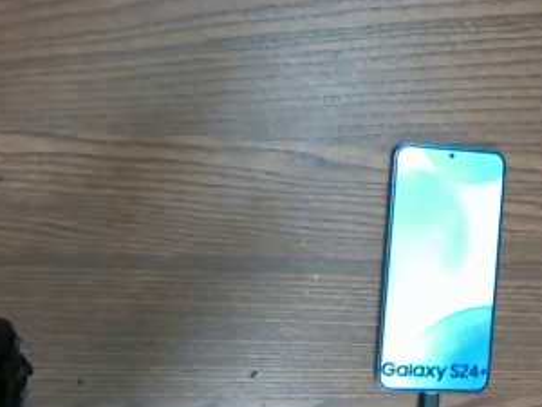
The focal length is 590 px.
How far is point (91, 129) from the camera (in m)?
0.35
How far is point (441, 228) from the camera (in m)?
0.38
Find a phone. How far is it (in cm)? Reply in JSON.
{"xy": [447, 179], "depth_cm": 37.8}
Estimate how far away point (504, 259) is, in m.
0.39
